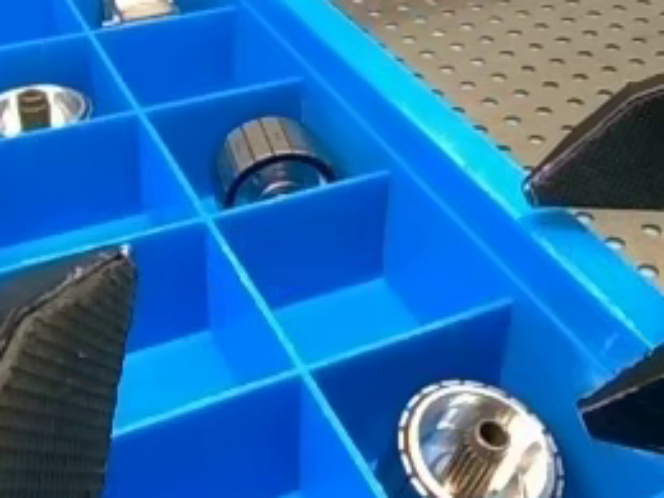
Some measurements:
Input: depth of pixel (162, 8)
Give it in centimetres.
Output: 35.0 centimetres, roughly.
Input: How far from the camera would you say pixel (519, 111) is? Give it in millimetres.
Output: Somewhere near 380 millimetres.
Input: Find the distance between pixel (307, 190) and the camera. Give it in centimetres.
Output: The depth is 27.4 centimetres.
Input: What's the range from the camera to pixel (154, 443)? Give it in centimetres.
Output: 19.6 centimetres or so.
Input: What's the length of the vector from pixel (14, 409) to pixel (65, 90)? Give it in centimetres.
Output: Just about 24.5 centimetres.
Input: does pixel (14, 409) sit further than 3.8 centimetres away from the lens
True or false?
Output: true
